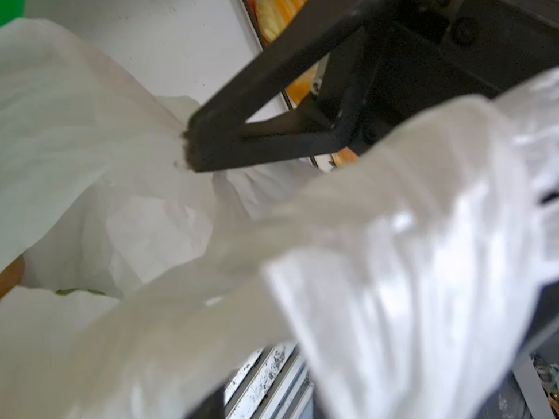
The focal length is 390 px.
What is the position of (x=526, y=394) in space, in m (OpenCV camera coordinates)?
(0.439, 0.302, 0.735)

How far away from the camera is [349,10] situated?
0.313ft

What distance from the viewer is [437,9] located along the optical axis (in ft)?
0.353

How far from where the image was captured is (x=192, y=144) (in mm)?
88

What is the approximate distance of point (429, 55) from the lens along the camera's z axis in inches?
4.54

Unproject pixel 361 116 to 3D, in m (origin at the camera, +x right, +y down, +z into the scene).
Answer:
(0.030, -0.033, 0.141)

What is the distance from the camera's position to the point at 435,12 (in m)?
0.109

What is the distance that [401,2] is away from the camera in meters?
0.110

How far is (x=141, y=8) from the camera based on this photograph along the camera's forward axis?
329 mm

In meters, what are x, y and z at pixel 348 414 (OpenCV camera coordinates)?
(0.010, 0.029, 0.063)

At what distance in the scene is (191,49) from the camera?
0.359 m

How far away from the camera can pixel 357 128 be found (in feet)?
0.475
